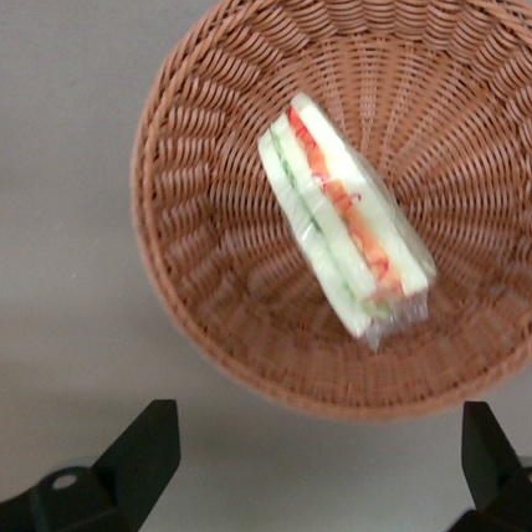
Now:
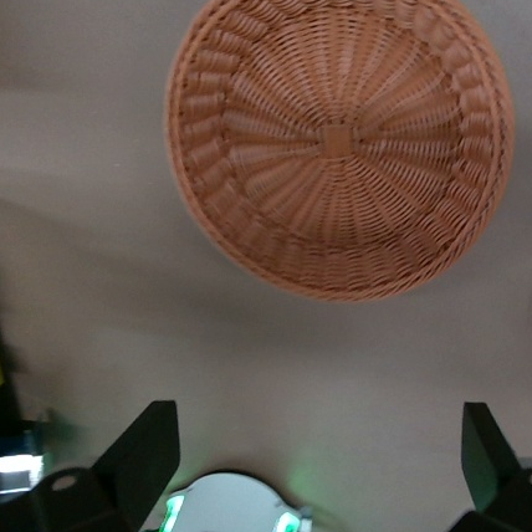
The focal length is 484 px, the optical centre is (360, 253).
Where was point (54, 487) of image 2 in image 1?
on the gripper
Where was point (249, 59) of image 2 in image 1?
[238, 115]
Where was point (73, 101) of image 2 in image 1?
[10, 201]
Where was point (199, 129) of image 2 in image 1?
[181, 215]
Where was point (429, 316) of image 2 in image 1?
[506, 415]
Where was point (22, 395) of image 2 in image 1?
out of view
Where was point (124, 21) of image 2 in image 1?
[70, 91]
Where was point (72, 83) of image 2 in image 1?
[6, 179]
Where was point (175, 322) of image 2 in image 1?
hidden
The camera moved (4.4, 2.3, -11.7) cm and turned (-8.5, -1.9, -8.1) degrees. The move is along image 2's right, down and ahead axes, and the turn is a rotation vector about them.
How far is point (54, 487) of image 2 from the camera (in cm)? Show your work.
Match in image 1: it moves with the camera, so can't triangulate
Depth ~ 10.1 cm
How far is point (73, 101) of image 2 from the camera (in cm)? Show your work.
Match in image 1: (10, 201)
Lens distortion: small
With the camera's turn undone = (10, 201) rotated by (8.5, 1.9, 8.1) degrees = (38, 80)
Parallax in x = 38 - 73 = -35 px
Pixels from centre = 38 - 360 = -322 px
Depth = (focal length * move right - pixels from centre * move ahead) / parallax = (484 * 4.4 - (-322) * (-11.7)) / (-35) = (2129.6 - 3767.4) / (-35) = -1637.8 / (-35) = 46.8 cm
